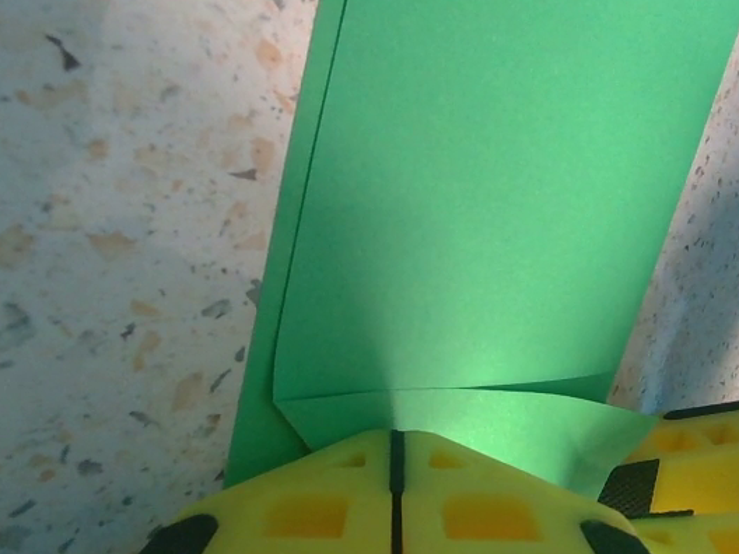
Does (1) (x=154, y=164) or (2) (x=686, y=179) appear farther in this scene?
(2) (x=686, y=179)

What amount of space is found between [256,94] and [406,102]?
2.2cm

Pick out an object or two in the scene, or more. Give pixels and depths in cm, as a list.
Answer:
- table (84, 202): 5.6 cm

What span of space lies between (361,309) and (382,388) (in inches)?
0.62

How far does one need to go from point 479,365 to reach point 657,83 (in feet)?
0.230

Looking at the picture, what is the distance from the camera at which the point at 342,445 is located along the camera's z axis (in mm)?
82

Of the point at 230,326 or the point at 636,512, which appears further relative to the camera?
the point at 636,512

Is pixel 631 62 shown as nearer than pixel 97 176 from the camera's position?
No

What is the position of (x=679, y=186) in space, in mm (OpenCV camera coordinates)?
(76, -22, 130)

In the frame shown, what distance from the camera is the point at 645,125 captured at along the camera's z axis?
0.369 feet

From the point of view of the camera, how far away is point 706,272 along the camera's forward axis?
6.15 inches

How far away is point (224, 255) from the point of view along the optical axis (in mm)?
67

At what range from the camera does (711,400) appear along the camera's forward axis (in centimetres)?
19.5

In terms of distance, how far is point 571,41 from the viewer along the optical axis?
9.1cm

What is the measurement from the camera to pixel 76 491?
6.5cm

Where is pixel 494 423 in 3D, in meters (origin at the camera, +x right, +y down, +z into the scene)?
(0.026, 0.030, 0.112)

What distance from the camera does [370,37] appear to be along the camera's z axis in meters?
0.069

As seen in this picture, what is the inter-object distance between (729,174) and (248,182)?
0.466 ft
